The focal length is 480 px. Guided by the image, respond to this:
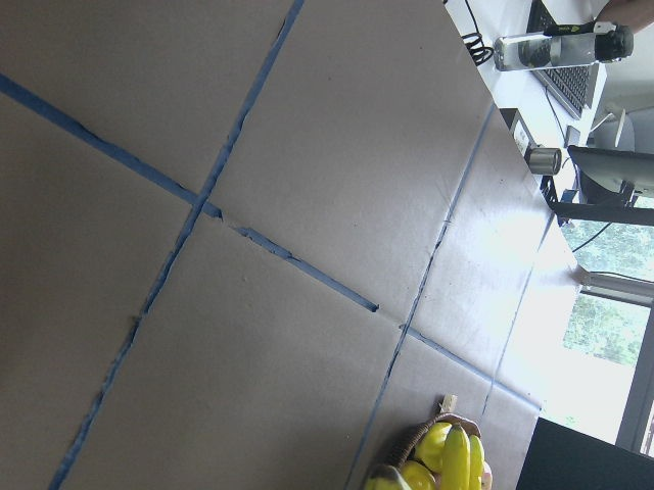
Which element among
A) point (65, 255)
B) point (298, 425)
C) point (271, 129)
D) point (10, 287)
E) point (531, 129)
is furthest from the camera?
point (531, 129)

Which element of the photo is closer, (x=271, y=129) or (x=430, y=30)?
(x=271, y=129)

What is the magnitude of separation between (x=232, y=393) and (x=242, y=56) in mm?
315

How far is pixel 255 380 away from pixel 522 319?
29.50 inches

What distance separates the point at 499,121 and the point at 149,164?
2.060 ft

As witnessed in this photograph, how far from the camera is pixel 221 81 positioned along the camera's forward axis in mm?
403

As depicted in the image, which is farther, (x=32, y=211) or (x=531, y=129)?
(x=531, y=129)

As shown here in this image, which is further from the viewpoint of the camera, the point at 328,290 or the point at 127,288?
the point at 328,290

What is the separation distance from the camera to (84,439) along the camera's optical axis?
0.36 m

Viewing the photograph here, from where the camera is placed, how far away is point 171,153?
0.38 metres

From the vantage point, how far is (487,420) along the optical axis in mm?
986

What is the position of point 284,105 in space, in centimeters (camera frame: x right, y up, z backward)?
(-4.1, 13.7, -45.8)

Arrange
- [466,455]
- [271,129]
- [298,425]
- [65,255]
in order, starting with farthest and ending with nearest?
[466,455]
[298,425]
[271,129]
[65,255]

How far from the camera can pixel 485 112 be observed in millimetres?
764

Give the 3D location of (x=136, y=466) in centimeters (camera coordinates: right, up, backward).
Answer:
(-16.2, -18.5, -40.2)

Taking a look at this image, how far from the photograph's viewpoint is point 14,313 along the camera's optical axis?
0.32 m

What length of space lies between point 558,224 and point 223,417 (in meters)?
1.01

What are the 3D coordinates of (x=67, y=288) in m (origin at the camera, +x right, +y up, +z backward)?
(-0.185, -0.029, -0.339)

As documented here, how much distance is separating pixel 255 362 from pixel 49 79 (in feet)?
1.00

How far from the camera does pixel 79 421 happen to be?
359 mm

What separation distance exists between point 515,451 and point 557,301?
388 millimetres

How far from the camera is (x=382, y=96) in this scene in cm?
56.5

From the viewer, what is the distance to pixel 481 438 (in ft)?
3.21
